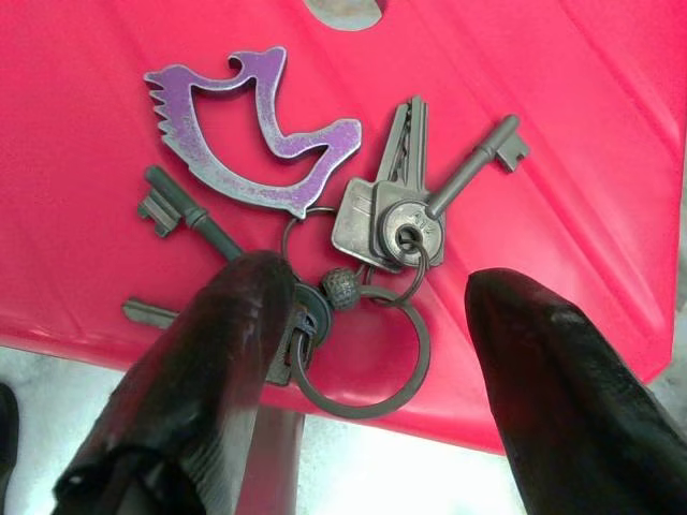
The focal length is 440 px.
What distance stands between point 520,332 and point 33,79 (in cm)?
14.2

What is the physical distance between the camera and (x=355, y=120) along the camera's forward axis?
12.7cm

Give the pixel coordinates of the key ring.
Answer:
(361, 359)

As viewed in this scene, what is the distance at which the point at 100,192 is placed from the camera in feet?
0.387

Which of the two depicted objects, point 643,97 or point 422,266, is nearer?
point 422,266

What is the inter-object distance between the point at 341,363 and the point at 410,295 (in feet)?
0.089

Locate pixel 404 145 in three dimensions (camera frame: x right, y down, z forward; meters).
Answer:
(0.018, -0.030, 0.125)

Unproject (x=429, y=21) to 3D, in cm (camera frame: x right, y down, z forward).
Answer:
(2.8, -7.3, 13.8)

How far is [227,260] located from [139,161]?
0.039 meters

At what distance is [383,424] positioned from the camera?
11.6 centimetres

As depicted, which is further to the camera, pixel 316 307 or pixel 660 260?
pixel 660 260

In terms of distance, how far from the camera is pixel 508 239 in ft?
0.428

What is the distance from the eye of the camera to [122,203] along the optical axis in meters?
0.118

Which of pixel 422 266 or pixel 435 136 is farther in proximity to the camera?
pixel 435 136

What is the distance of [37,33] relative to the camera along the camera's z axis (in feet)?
0.406

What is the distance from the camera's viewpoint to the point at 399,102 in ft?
0.436

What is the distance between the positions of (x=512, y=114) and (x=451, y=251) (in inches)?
1.93

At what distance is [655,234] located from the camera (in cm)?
13.6
